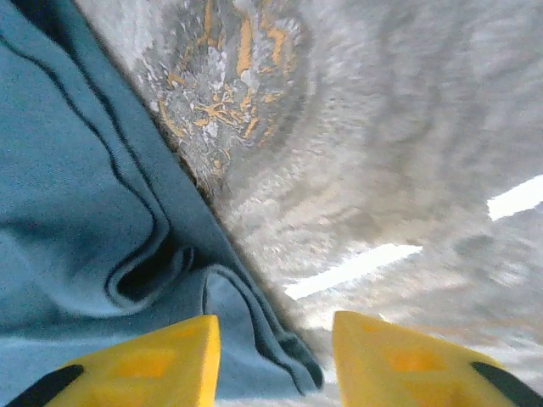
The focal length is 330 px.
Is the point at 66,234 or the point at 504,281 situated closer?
the point at 504,281

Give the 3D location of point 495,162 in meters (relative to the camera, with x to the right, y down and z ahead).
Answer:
(0.056, -0.011, 0.083)

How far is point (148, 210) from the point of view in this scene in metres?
0.12

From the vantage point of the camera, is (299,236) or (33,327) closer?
(299,236)

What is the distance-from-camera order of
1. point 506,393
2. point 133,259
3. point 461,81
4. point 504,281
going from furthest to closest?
point 133,259 → point 504,281 → point 461,81 → point 506,393

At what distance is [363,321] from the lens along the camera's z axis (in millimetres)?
84

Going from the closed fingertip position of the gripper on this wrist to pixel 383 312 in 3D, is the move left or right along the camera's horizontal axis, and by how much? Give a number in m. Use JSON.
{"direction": "right", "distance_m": 0.038}

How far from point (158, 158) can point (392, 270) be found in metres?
0.09

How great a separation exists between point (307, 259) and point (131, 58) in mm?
86

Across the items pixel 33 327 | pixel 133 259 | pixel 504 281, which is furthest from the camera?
pixel 33 327

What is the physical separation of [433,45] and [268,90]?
42 millimetres

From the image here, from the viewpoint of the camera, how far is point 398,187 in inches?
3.70

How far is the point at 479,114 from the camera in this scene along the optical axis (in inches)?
3.11

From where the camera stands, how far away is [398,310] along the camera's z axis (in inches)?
4.55

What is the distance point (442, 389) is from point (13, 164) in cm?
15.5

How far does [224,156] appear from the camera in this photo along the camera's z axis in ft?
0.35

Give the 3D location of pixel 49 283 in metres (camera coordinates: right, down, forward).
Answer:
(-0.084, 0.030, 0.124)

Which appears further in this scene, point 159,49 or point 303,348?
point 303,348

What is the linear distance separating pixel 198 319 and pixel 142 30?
0.271 feet

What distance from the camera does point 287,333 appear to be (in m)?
0.14

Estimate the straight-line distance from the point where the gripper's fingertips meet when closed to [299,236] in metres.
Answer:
0.03

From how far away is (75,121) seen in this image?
111 mm

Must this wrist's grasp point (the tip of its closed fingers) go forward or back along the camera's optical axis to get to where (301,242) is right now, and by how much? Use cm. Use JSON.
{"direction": "forward", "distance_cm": 2.0}

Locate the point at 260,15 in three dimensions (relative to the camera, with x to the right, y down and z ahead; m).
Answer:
(-0.003, -0.048, 0.083)

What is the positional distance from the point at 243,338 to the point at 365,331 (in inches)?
2.62

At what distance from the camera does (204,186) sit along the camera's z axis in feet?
0.38

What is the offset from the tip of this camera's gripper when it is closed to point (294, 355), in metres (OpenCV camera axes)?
(0.008, 0.027, 0.042)
